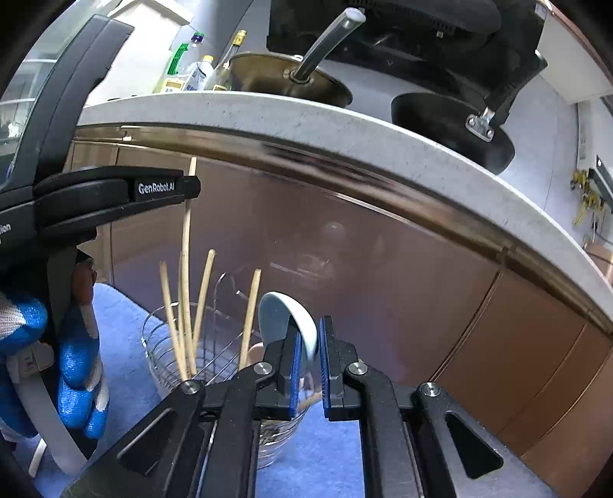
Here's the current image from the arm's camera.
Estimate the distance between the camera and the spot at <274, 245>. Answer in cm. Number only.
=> 24.6
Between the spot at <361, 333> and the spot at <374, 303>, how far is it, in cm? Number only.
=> 4.1
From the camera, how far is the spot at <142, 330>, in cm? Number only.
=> 28.2
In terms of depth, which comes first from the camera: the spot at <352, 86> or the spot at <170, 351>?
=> spot at <170, 351>
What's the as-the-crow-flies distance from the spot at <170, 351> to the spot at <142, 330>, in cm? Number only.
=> 6.8
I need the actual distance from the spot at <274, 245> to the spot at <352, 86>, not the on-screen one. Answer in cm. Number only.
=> 71.8
